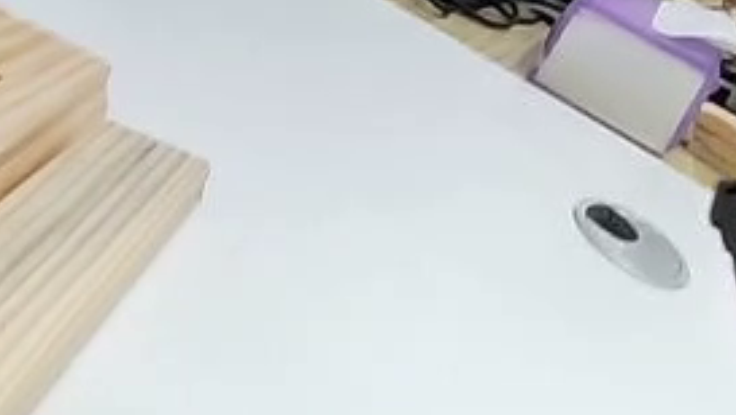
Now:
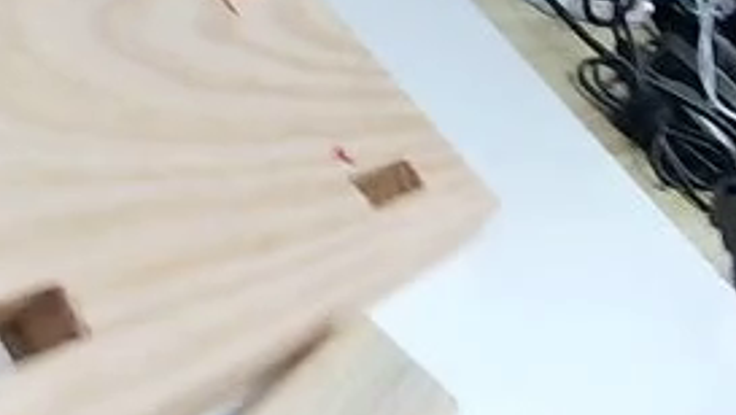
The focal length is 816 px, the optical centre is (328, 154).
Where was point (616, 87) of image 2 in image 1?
out of view
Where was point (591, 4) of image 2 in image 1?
out of view
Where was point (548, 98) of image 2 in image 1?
out of view
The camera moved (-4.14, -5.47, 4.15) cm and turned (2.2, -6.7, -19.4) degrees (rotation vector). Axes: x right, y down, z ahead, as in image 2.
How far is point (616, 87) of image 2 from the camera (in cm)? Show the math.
Same point in image 1: out of view, so can't triangulate
Estimated depth: about 56.3 cm
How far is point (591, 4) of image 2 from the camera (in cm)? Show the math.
Same point in image 1: out of view, so can't triangulate
Estimated depth: about 65.0 cm
